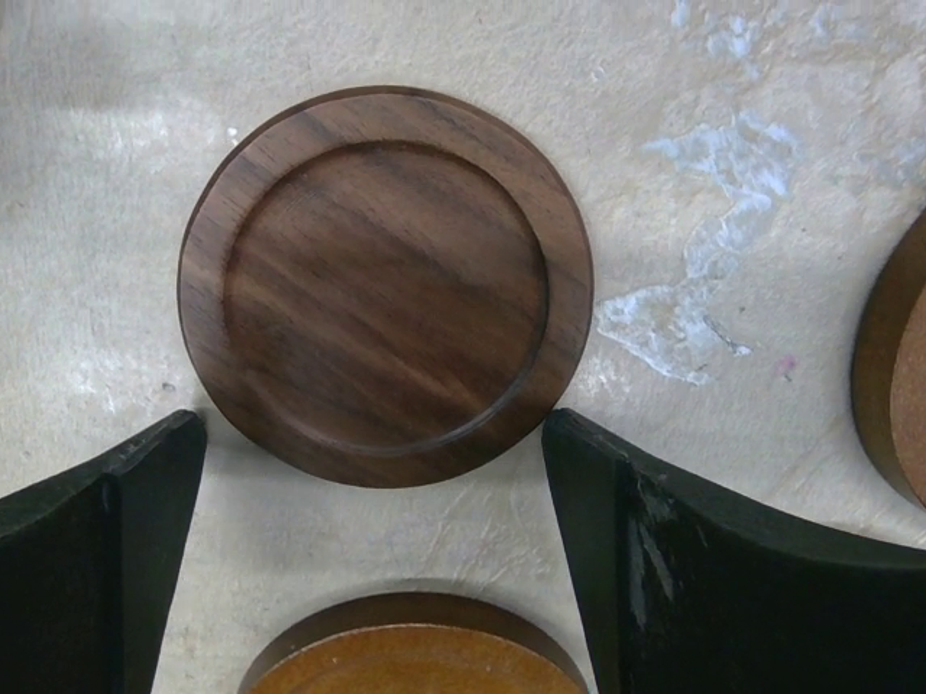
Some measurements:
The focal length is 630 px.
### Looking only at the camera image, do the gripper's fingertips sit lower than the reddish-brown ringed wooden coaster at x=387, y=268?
Yes.

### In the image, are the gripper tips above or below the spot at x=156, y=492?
Above.

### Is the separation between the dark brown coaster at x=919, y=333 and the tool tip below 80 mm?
No.

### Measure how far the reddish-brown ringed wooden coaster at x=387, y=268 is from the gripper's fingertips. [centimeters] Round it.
Approx. 4 cm.

